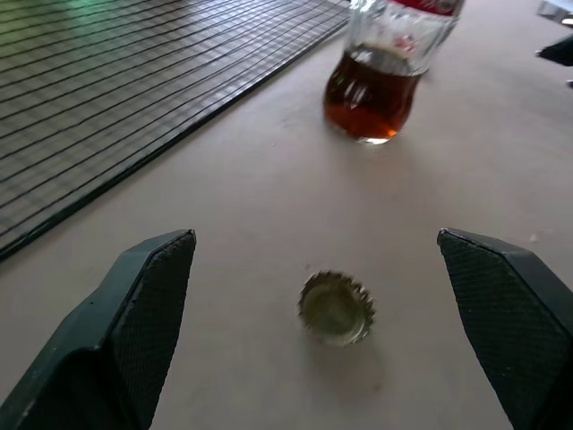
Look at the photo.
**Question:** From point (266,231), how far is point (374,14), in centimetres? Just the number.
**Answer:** 14.2

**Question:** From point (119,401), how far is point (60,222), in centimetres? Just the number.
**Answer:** 10.3

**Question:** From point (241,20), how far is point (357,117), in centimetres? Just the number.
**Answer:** 15.4

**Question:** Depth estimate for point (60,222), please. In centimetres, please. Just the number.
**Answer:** 13.8

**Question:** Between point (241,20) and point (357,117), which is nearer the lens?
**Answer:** point (357,117)

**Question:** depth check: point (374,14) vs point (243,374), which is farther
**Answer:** point (374,14)

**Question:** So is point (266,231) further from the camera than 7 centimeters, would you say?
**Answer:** Yep

